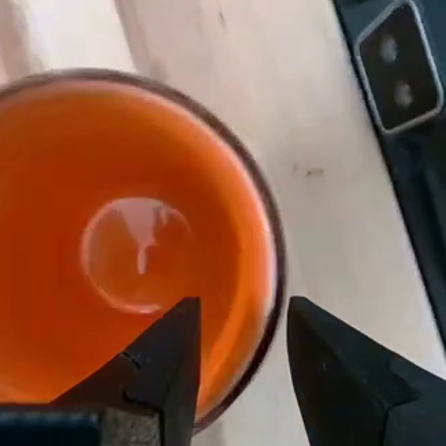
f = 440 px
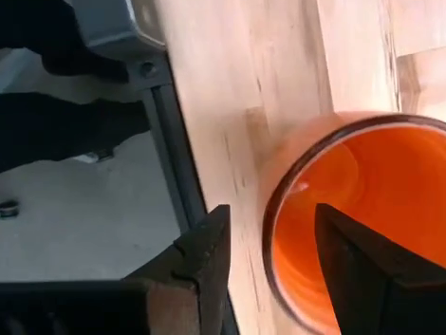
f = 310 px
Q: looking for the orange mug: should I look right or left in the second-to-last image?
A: left
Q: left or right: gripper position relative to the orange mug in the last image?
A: left
